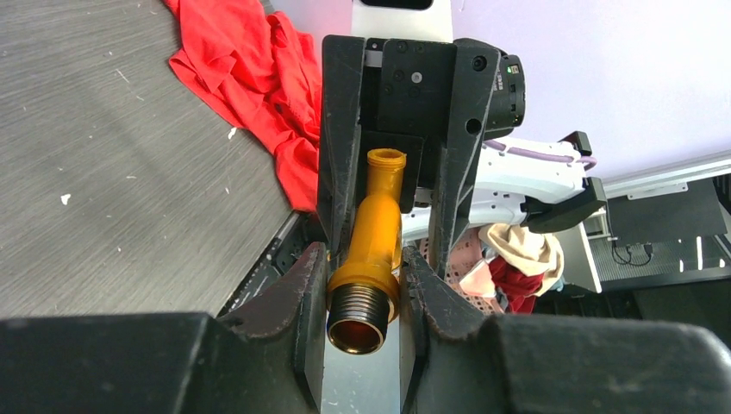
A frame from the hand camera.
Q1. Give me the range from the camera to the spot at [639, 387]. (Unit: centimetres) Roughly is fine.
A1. 3

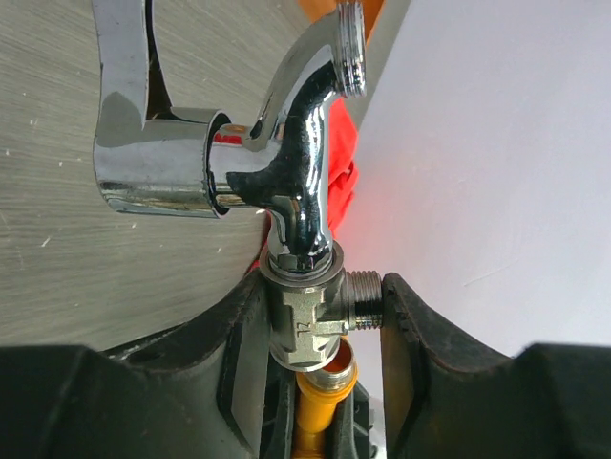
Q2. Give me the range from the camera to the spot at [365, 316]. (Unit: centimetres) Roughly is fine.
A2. 13

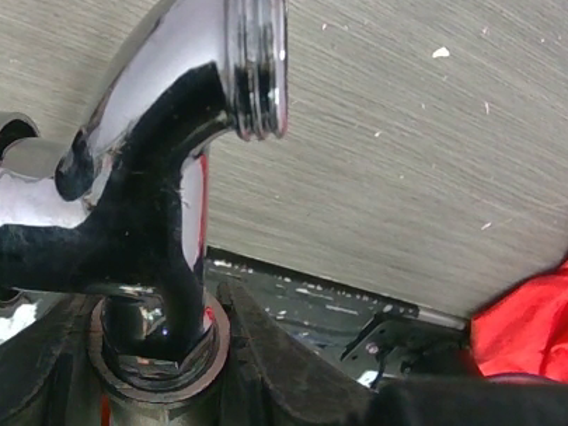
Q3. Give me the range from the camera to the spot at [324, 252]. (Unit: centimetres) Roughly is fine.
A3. 49

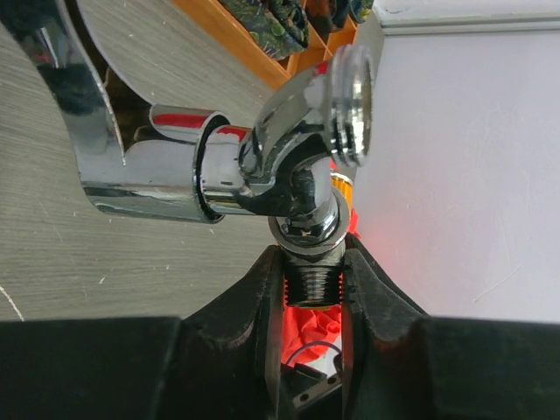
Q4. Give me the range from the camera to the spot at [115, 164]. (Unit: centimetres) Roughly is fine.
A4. 11

